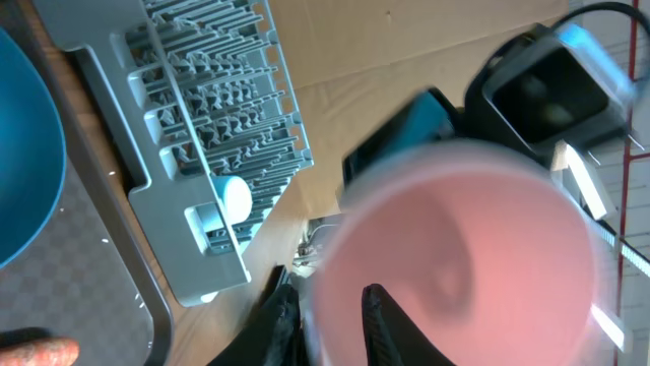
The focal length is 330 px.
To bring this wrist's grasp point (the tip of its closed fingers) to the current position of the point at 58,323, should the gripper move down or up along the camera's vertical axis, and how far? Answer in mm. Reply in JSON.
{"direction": "down", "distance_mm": 81}

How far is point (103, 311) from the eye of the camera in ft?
1.01

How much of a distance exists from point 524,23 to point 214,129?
2.475 feet

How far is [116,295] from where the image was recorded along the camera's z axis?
324mm

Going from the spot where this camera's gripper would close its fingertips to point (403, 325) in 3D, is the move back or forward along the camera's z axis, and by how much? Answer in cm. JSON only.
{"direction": "back", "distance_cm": 2.9}

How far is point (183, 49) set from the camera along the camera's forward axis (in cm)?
51.3

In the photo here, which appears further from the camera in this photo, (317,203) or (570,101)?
(317,203)

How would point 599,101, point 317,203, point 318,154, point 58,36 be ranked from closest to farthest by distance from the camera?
1. point 599,101
2. point 58,36
3. point 318,154
4. point 317,203

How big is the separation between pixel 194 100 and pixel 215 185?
204 mm

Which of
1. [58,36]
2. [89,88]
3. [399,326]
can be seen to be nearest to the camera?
[399,326]

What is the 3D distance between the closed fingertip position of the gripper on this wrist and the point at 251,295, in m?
0.55

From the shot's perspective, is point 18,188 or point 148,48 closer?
point 18,188

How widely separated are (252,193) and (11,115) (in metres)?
0.39

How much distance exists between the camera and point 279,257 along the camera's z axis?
2.523 ft

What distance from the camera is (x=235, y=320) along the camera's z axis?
20.87 inches

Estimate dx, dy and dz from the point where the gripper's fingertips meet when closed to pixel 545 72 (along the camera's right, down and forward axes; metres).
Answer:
(0.102, -0.085, 0.056)

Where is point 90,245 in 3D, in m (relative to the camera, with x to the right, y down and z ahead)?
(-0.224, 0.059, 0.310)

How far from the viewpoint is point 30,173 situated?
0.794 ft

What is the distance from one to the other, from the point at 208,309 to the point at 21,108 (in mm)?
331

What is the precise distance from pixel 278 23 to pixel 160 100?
618 mm

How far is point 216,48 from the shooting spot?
0.60m

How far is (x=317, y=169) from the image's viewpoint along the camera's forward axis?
101.0cm

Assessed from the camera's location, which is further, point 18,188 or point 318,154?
point 318,154

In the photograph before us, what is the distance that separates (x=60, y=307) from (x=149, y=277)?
3.67 inches

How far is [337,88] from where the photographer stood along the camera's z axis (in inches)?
35.57

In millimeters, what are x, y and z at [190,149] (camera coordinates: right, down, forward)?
(-147, -36, 354)

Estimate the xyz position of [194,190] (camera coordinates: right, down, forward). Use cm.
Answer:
(-14.7, 0.8, 36.3)
